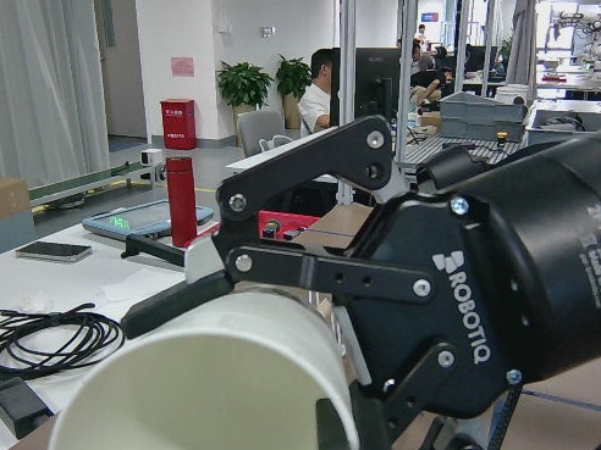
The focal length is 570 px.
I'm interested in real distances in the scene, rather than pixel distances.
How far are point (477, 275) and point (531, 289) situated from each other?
0.022 metres

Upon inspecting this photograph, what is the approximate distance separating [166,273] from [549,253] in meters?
1.147

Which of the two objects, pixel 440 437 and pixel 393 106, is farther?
pixel 393 106

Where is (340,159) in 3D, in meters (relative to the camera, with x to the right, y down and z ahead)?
(0.013, -0.021, 0.182)

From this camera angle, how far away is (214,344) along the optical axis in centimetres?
19.3

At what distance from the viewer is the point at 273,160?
179 mm

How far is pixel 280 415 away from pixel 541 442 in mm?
536

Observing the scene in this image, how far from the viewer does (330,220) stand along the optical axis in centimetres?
136.0

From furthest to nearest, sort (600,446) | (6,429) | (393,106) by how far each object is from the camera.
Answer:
1. (393,106)
2. (6,429)
3. (600,446)

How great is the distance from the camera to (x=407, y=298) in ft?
0.598

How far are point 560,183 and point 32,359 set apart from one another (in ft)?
3.024

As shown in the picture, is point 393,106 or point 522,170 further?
point 393,106

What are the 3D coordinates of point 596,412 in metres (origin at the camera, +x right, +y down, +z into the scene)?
(0.355, 0.225, 0.667)

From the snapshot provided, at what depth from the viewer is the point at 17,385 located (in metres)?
0.801

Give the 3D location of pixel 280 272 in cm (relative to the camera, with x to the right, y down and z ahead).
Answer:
(-0.6, 1.5, 17.7)

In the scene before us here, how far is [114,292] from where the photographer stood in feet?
3.808

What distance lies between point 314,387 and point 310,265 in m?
0.045

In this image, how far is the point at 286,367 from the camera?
19.5 centimetres

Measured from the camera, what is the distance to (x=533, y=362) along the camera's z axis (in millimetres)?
183

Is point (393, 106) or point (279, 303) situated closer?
point (279, 303)

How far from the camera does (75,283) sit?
1.202 meters

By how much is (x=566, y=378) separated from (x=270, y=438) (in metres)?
0.663

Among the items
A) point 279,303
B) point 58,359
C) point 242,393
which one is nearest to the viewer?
point 279,303
